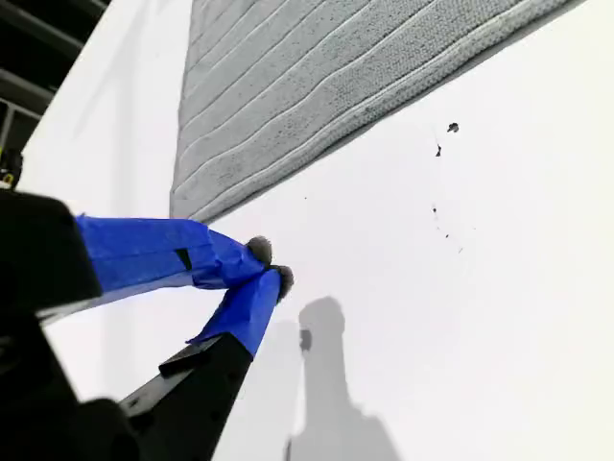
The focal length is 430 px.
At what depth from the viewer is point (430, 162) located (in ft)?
0.486

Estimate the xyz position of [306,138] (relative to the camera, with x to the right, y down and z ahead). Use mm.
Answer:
(-2, -41, 194)

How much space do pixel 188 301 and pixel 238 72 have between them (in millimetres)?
140

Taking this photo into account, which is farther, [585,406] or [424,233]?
[424,233]

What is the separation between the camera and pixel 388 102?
6.58 inches

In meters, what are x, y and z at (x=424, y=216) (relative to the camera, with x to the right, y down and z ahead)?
(0.038, -0.004, 0.143)

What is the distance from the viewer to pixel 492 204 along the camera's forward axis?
0.128 metres

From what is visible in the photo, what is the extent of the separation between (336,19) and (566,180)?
5.42 inches

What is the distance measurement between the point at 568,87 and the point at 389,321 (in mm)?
86

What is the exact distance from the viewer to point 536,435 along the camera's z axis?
104mm

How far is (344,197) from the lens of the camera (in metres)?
0.171

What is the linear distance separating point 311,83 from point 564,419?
0.541ft

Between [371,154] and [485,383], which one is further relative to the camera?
[371,154]

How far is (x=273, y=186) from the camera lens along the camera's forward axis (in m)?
0.207

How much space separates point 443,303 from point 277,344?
72mm

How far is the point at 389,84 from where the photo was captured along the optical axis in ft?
0.552

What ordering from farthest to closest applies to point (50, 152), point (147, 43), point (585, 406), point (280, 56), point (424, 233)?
point (50, 152) > point (147, 43) > point (280, 56) > point (424, 233) > point (585, 406)

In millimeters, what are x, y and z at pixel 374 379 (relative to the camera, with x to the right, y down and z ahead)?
(20, 47, 138)

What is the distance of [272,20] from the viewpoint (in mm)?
255

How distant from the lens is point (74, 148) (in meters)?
0.539

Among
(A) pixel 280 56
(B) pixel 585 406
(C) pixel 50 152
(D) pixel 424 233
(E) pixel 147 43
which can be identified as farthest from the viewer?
(C) pixel 50 152

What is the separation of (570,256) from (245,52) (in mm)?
223

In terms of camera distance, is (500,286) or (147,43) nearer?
(500,286)
